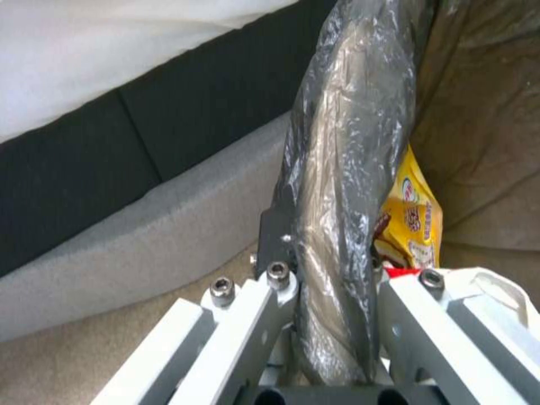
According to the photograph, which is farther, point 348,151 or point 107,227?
point 107,227

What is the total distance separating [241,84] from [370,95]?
250mm

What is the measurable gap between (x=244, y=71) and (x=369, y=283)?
0.276 metres

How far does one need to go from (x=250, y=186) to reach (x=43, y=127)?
0.767 feet

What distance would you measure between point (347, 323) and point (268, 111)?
310 millimetres

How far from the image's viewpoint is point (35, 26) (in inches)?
8.07

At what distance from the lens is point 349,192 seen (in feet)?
0.318

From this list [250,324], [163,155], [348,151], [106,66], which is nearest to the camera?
[250,324]

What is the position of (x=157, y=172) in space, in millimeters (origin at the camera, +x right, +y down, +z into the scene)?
(-136, -29, 333)

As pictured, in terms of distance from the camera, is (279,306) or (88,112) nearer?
(279,306)

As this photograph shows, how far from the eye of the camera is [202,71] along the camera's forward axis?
0.296 m

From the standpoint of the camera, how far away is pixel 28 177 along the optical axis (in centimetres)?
26.5

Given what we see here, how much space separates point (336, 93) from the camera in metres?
0.107

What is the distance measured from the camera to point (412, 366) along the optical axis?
0.079m

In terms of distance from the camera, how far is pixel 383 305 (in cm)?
9.3

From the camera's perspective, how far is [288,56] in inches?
13.65

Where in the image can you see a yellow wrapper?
(413, 219)

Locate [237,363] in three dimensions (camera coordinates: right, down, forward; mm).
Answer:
(-8, 30, 69)
